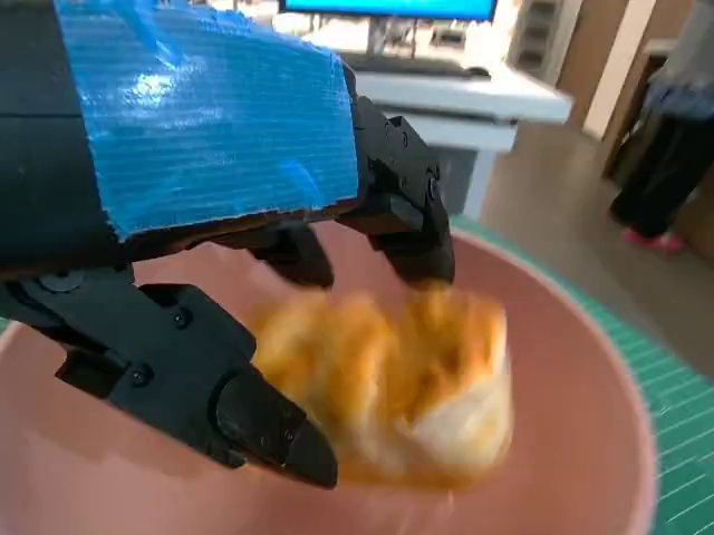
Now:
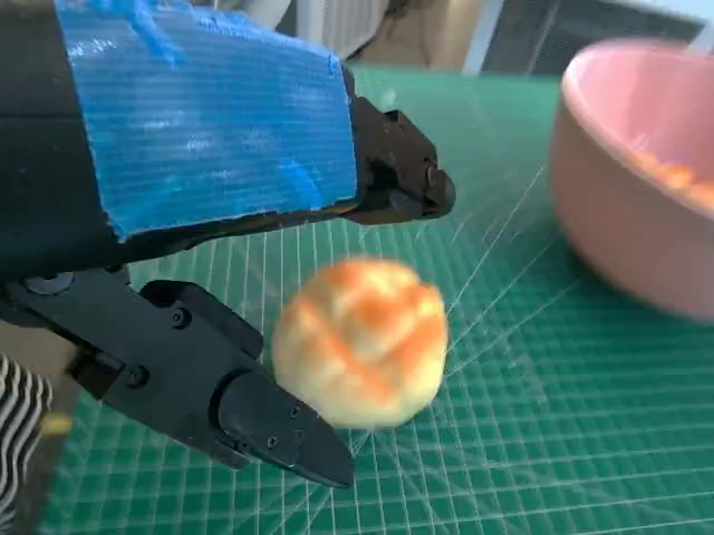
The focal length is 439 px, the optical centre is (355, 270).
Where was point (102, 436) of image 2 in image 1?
out of view
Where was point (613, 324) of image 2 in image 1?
out of view
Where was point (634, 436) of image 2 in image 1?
out of view
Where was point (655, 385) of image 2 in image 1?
out of view
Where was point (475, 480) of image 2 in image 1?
out of view
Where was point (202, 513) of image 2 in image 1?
out of view
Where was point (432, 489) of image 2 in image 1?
out of view
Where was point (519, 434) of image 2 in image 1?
out of view
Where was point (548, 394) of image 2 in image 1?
out of view
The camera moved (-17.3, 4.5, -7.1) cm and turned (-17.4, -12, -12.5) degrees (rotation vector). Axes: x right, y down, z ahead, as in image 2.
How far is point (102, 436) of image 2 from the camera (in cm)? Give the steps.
Match in image 1: out of view, so can't triangulate
Depth by eye ~ 17.2 cm
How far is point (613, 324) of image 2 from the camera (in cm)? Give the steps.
Match in image 1: out of view, so can't triangulate
Depth by eye ~ 24.7 cm
